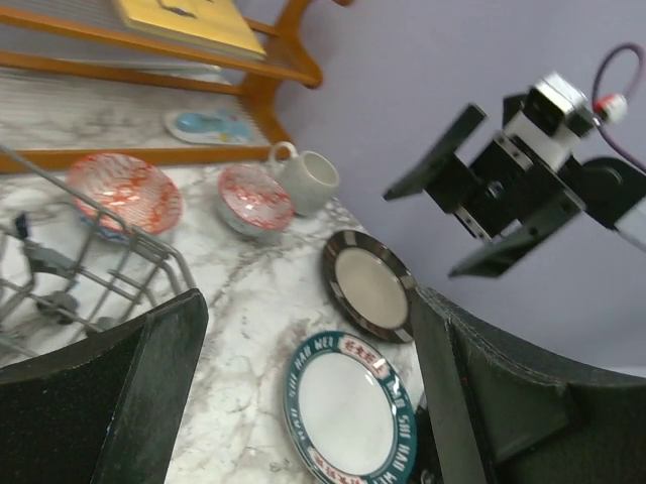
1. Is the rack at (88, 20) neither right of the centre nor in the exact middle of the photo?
yes
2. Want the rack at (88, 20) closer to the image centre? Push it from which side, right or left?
left
